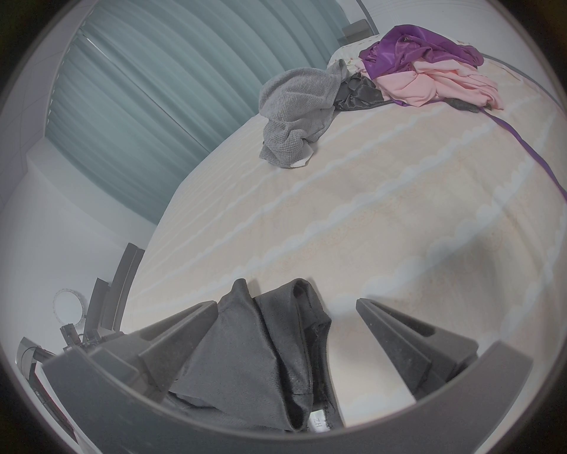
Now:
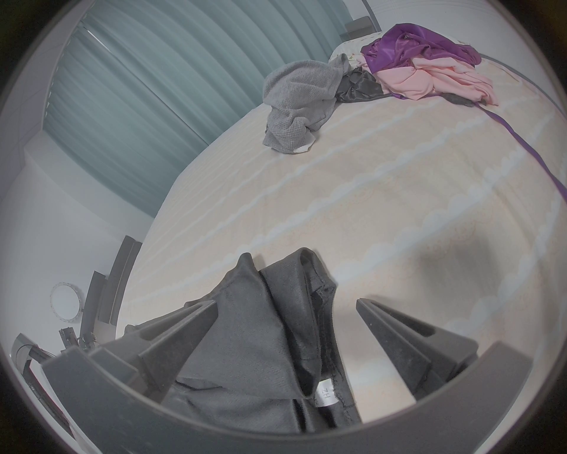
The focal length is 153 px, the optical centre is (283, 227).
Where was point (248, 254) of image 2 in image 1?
[242, 280]
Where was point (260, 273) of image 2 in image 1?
[255, 301]
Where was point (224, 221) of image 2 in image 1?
[221, 239]
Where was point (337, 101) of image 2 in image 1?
[336, 109]
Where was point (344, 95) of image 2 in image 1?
[343, 103]
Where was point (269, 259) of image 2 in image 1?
[264, 285]
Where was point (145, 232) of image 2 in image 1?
[147, 240]
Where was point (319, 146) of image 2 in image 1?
[318, 159]
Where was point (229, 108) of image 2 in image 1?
[230, 115]
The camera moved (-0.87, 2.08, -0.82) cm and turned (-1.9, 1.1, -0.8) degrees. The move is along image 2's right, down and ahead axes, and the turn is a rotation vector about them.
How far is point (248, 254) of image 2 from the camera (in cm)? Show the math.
Same point in image 1: (242, 280)
Lens distortion: small
Without the rotation = (242, 280) rotated by (1.9, -1.1, 0.8) degrees = (239, 274)
Parallax in y = 274 - 254 = 20 px
Pixels from centre = 274 - 227 = 47 px
Depth = (focal length * move down - pixels from centre * move ahead) / parallax = (153 * 2.08 - 47 * (-0.82)) / 20 = (318.24 - (-38.54)) / 20 = 356.78 / 20 = 17.8 cm
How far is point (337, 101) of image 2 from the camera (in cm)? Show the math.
Same point in image 1: (336, 109)
Lens distortion: too large to triangulate
Depth: about 26.7 cm
